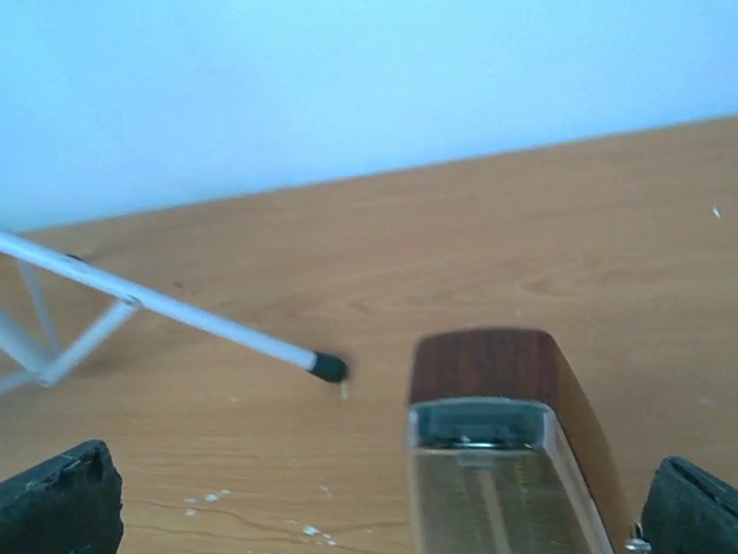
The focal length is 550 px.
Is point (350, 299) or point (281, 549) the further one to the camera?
point (350, 299)

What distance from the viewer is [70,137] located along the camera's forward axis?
25.92 inches

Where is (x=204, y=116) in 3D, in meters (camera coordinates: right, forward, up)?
(-0.180, 0.603, 0.176)

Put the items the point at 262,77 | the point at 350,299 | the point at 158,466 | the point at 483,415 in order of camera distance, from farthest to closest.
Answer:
the point at 262,77
the point at 350,299
the point at 158,466
the point at 483,415

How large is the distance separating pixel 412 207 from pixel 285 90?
0.178 m

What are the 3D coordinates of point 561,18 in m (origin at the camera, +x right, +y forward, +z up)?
(0.165, 0.463, 0.220)

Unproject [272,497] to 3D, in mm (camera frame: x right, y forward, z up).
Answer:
(-64, 361, -147)

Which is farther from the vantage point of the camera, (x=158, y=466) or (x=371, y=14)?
(x=371, y=14)

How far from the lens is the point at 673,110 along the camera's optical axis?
1.644 feet

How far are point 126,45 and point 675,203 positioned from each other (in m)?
0.540

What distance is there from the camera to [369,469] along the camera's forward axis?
0.354m

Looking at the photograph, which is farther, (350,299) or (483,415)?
(350,299)

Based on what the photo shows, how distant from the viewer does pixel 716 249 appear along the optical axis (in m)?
0.391

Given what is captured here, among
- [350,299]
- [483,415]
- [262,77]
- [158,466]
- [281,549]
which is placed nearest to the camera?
[483,415]

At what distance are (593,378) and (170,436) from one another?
1.038 feet

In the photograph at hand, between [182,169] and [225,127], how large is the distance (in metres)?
0.094

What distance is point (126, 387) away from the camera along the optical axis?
48.6cm

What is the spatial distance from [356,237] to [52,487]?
0.465m

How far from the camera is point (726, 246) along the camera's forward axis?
391mm

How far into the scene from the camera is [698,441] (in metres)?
0.301

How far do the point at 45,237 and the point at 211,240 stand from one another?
0.307 m

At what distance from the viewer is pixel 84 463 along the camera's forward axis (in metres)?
0.084

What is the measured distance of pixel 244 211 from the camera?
64.0cm
